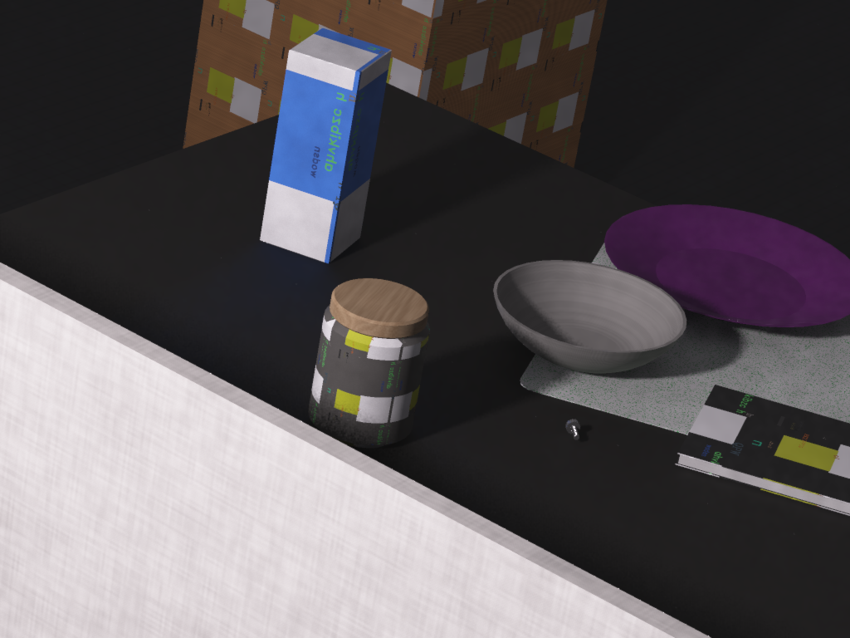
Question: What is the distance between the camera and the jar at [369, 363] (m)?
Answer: Roughly 2.7 metres

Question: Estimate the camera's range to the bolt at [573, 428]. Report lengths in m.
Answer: Roughly 2.8 metres

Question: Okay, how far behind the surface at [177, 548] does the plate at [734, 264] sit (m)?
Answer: Roughly 0.7 metres

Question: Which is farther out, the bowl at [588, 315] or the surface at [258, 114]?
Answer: The surface at [258, 114]

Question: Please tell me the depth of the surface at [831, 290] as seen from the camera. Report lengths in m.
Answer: Roughly 3.1 metres

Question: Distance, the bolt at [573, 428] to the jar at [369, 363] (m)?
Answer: Roughly 0.2 metres

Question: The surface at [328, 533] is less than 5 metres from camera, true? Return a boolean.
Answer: True

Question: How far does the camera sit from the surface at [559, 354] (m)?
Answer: Roughly 2.8 metres

